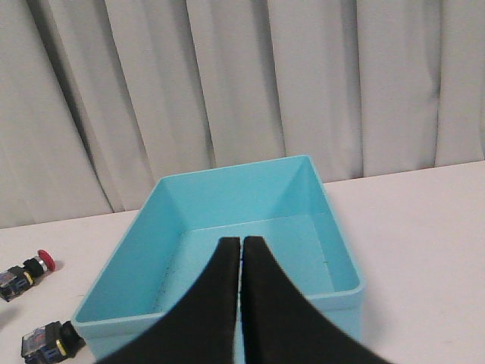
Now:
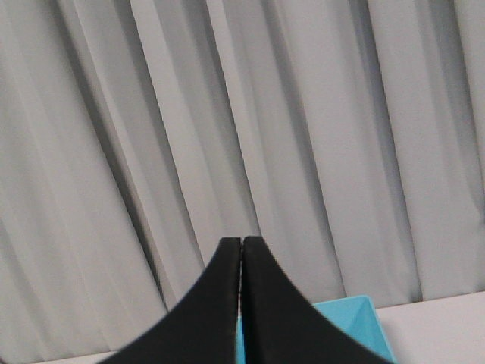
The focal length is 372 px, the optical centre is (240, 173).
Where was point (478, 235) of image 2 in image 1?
[428, 107]
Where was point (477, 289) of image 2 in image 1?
[418, 166]
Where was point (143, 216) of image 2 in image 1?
[68, 67]
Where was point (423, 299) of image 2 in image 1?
[363, 174]
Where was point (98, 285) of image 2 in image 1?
[16, 146]
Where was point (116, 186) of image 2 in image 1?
[34, 24]
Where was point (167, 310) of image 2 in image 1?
[98, 179]
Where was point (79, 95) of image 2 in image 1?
out of view
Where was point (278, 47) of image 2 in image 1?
out of view
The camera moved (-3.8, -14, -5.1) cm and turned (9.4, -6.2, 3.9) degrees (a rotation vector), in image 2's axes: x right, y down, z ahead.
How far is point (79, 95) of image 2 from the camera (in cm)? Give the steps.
Same point in image 1: out of view, so can't triangulate
Estimated depth ≈ 68.9 cm
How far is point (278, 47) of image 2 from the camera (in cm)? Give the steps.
Same point in image 1: out of view, so can't triangulate
Estimated depth ≈ 61.1 cm
